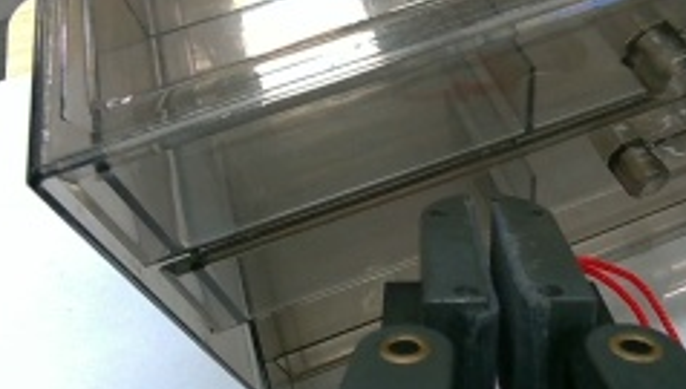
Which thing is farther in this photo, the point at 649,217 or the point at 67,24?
the point at 649,217

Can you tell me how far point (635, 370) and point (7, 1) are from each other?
5.604 ft

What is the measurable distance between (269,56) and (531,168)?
62 millimetres

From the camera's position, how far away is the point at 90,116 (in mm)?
100

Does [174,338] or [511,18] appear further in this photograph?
[174,338]

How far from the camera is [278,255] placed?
129 mm

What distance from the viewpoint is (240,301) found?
0.455 ft

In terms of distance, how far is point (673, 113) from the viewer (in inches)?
4.96

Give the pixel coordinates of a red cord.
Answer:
(626, 289)

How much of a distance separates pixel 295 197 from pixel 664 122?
80 mm

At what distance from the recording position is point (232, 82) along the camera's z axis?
0.097 metres

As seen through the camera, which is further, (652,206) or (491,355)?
(652,206)

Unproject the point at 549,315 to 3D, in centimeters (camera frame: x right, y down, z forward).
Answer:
(2.4, 1.4, 7.1)

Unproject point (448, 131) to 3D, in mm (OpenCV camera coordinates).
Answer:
(19, -12, 114)

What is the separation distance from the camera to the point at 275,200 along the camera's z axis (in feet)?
0.382

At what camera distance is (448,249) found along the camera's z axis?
8.6 centimetres

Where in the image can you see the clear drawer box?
(295,47)

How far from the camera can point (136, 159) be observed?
3.90 inches

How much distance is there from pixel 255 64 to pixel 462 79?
34mm
